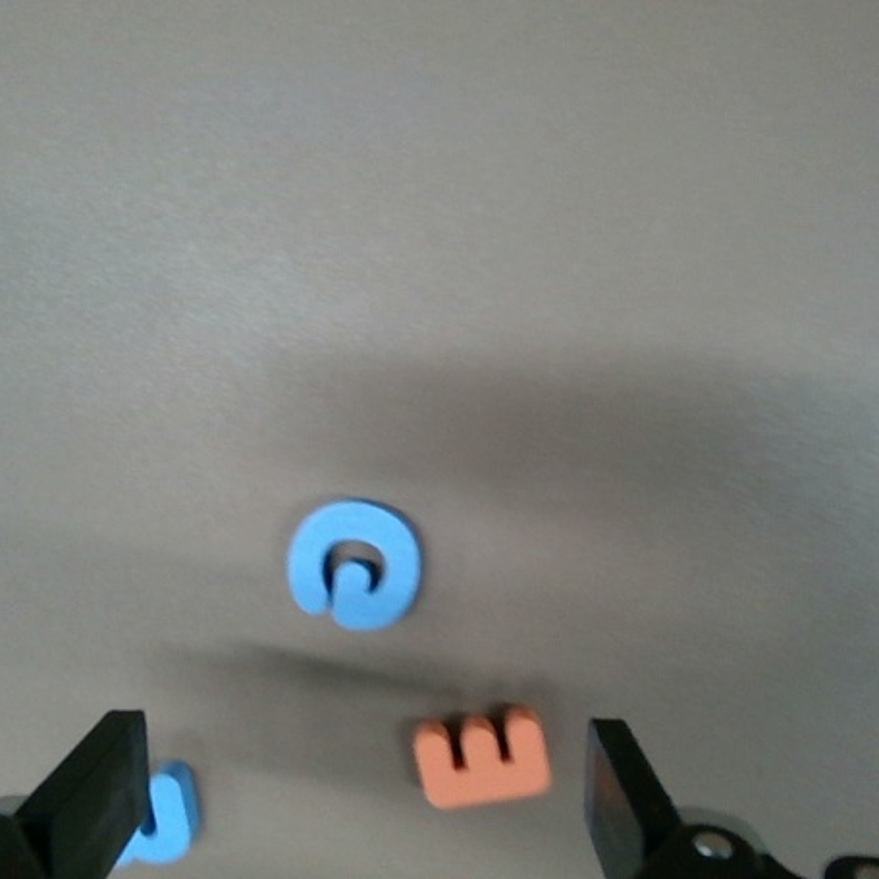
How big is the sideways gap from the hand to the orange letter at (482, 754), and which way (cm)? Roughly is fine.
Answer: Right by 3 centimetres.
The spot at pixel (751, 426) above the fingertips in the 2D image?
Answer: Yep.
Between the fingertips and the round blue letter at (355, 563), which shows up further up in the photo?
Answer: The round blue letter at (355, 563).
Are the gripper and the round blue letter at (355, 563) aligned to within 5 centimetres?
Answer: Yep.
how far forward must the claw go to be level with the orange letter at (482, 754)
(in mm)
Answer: 21 millimetres.
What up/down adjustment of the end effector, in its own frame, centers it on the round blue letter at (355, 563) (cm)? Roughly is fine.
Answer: Up by 4 centimetres.
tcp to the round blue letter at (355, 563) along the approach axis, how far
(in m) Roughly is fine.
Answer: 0.02 metres.
